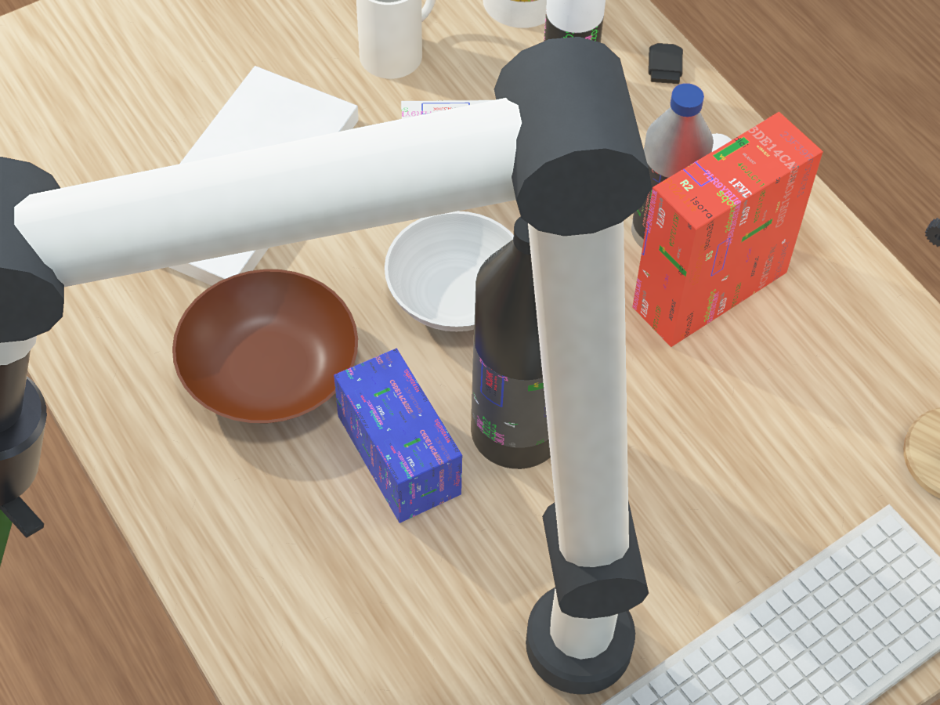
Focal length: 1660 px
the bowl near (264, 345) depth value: 1.62 metres
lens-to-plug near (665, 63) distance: 1.82 metres
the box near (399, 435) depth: 1.49 metres
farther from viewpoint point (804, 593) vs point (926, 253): point (926, 253)
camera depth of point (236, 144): 1.73 metres
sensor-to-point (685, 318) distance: 1.60 metres
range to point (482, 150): 0.86 metres
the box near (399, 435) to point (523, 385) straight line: 0.13 metres
